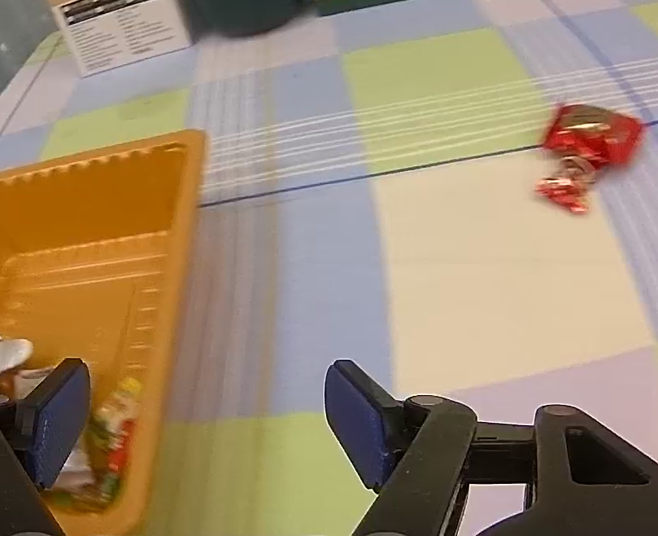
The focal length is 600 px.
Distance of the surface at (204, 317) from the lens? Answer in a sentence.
The surface at (204, 317) appears at a camera distance of 15in.
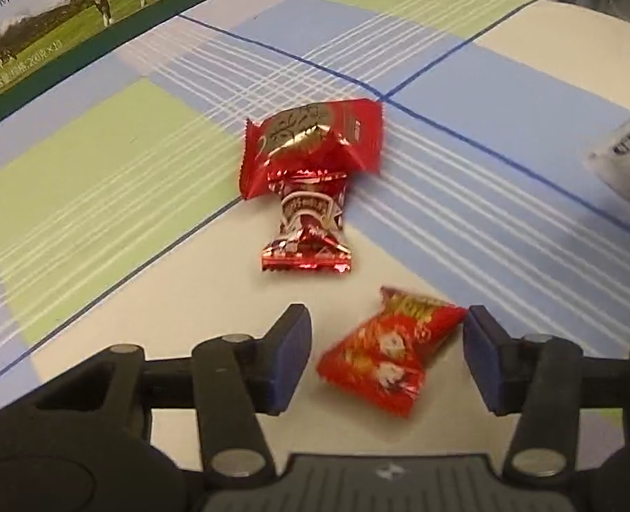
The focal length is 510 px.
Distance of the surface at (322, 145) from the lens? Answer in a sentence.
The surface at (322, 145) appears at a camera distance of 8in.
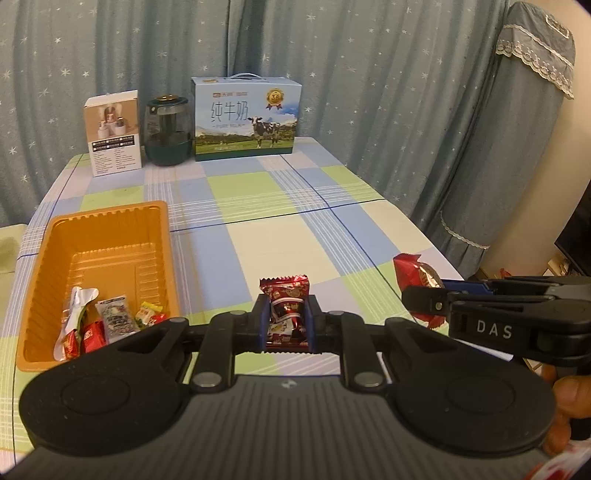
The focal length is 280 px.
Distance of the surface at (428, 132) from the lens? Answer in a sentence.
The surface at (428, 132) appears at a camera distance of 44in.
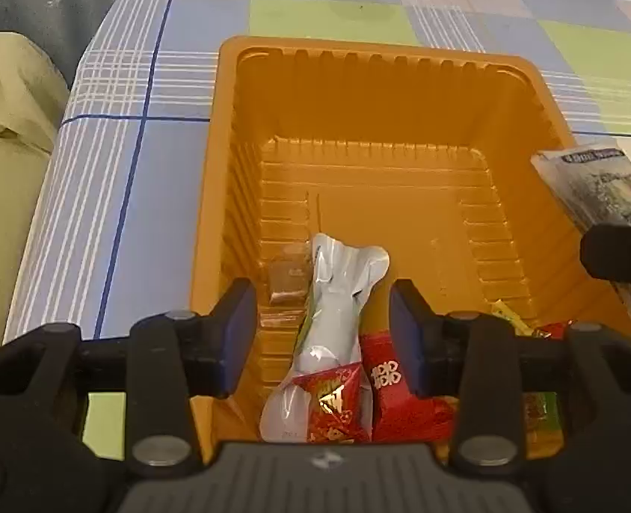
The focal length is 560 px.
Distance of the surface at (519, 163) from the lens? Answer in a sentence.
The surface at (519, 163) appears at a camera distance of 13in.
